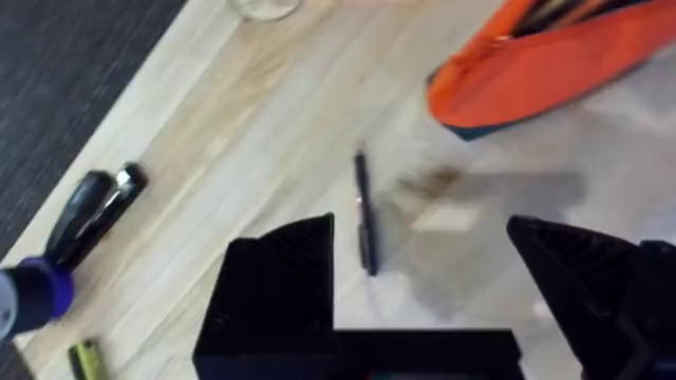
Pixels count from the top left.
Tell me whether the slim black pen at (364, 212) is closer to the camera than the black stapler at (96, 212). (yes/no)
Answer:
Yes.
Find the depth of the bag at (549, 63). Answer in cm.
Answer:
Around 29.2 centimeters.
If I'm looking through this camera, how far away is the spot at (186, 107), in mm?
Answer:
Around 497 millimeters.
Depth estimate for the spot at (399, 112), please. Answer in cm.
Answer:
Around 40.5 centimeters.
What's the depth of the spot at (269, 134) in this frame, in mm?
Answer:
Around 455 millimeters.
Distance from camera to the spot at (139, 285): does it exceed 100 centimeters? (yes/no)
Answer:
No.
